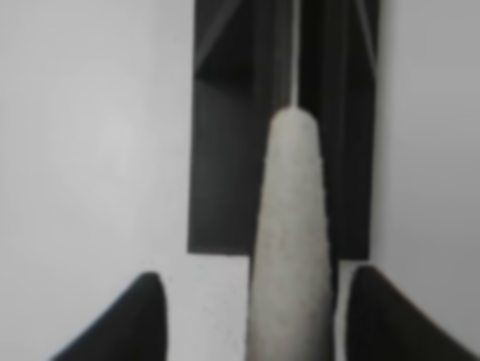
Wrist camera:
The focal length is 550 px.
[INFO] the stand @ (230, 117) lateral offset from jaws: Left: 10 millimeters
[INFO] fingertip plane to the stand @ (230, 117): 124 millimeters
